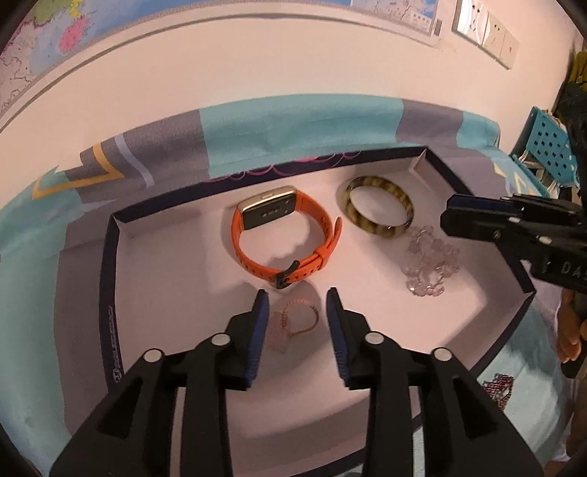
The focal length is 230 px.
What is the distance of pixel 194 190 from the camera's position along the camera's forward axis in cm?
15.1

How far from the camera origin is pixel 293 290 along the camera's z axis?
139 mm

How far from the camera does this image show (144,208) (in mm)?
141

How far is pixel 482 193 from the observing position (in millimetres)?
215

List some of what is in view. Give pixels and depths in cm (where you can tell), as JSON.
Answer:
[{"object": "thin pink beaded bracelet", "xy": [294, 321]}, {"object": "shallow white-lined tray", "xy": [106, 295], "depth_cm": 10.2}]

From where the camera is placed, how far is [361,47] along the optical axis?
18.7cm

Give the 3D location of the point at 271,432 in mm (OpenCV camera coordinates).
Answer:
(-12, 104, 91)

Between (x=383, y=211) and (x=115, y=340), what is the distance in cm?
21.3

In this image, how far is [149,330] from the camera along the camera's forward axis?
0.11 m

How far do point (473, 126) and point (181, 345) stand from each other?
21.53 inches

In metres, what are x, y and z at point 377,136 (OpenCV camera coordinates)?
(0.113, -0.137, 0.274)

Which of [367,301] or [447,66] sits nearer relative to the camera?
[367,301]

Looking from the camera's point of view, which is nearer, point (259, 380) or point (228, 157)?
point (259, 380)

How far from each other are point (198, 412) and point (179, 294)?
98mm

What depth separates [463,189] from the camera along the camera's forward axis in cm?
17.5

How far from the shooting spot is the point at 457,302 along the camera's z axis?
0.14 metres

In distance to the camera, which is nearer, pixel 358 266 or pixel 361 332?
pixel 361 332

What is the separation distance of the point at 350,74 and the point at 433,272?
0.23m
